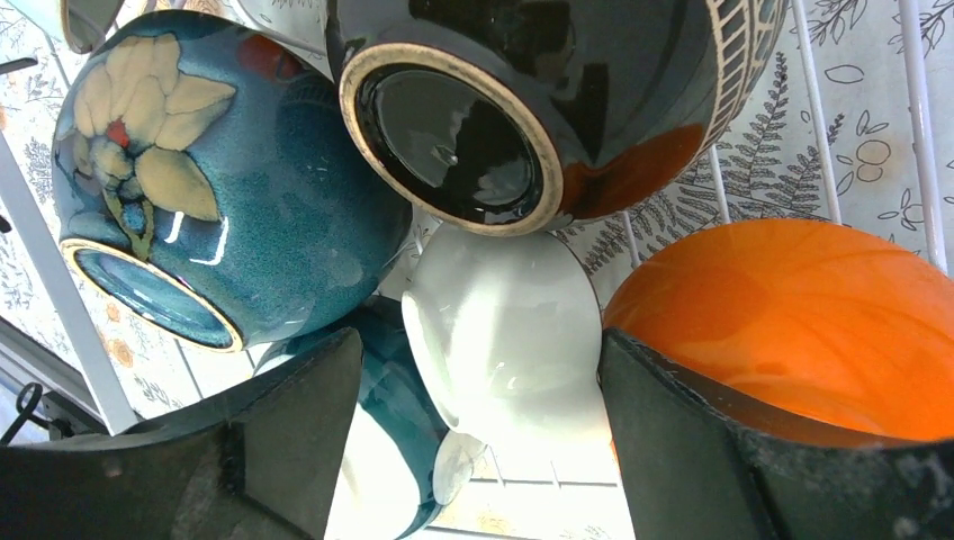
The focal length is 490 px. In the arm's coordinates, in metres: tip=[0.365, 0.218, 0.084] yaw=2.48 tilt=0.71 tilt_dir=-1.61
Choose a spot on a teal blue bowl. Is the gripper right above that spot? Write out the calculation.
Teal blue bowl: at (236, 222)
Spot straight below the gripper: (479, 335)
Gap right in the image ≈ -0.060 m
Gap up in the image ≈ 0.035 m
Image right, in the arm's axes = (cos(yaw), sin(yaw)) = (cos(2.48), sin(2.48)) = (-0.789, 0.614)
Image up, in the arm's axes = (-sin(yaw), cos(yaw)) = (-0.614, -0.789)
Move = gap right × image right + gap up × image up = -0.060 × (-0.789, 0.614) + 0.035 × (-0.614, -0.789) = (0.026, -0.064) m
Target = tip + move = (0.365, 0.218) + (0.026, -0.064) = (0.391, 0.154) m
Distance to move = √(0.026² + (-0.064)²) = 0.069 m
Lined up (within 0.02 m)? 0.069 ≥ 0.02, so no
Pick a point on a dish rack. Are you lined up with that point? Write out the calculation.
Dish rack: at (88, 342)
Spot straight below the gripper: (479, 335)
Gap right in the image ≈ -0.164 m
Gap up in the image ≈ -0.024 m
Image right, in the arm's axes = (cos(yaw), sin(yaw)) = (cos(2.48), sin(2.48)) = (-0.789, 0.614)
Image up, in the arm's axes = (-sin(yaw), cos(yaw)) = (-0.614, -0.789)
Move = gap right × image right + gap up × image up = -0.164 × (-0.789, 0.614) + (-0.024) × (-0.614, -0.789) = (0.144, -0.082) m
Target = tip + move = (0.365, 0.218) + (0.144, -0.082) = (0.509, 0.136) m
Distance to move = √(0.144² + (-0.082)²) = 0.166 m
Lined up (within 0.02 m)? 0.166 ≥ 0.02, so no
